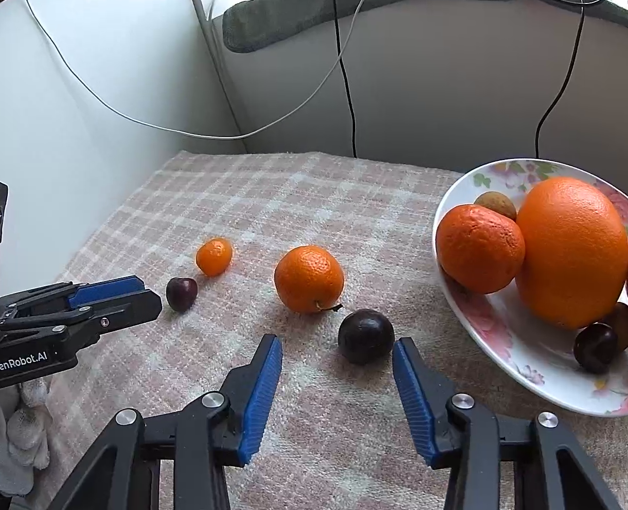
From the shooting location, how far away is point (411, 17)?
24.3 centimetres

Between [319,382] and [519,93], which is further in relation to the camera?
[519,93]

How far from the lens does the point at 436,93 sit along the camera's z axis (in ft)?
0.970

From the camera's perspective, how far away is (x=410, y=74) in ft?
0.968

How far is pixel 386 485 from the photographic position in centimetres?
9.7

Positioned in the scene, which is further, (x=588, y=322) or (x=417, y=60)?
(x=417, y=60)

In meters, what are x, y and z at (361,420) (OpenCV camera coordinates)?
(0.021, 0.076, 0.122)

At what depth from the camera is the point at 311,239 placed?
8.31 inches

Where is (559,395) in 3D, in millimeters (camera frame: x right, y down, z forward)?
(90, 51, 74)

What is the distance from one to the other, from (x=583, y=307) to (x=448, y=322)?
0.238 ft

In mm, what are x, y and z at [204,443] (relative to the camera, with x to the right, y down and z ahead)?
(-27, 44, 58)

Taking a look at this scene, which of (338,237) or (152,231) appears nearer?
(338,237)

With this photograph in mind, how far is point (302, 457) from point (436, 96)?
0.368 metres

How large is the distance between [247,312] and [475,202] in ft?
0.490

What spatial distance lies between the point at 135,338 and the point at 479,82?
0.412m

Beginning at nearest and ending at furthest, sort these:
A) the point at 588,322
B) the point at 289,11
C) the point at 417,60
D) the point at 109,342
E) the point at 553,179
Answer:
the point at 588,322 → the point at 553,179 → the point at 109,342 → the point at 417,60 → the point at 289,11

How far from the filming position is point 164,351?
17.4 cm

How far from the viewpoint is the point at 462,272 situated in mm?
108

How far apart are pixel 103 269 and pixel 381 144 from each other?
0.376 m

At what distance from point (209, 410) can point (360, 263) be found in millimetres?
134

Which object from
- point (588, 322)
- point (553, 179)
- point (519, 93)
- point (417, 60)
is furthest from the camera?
point (417, 60)

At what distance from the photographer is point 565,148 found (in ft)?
0.797

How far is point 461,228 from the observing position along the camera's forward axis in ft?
0.346
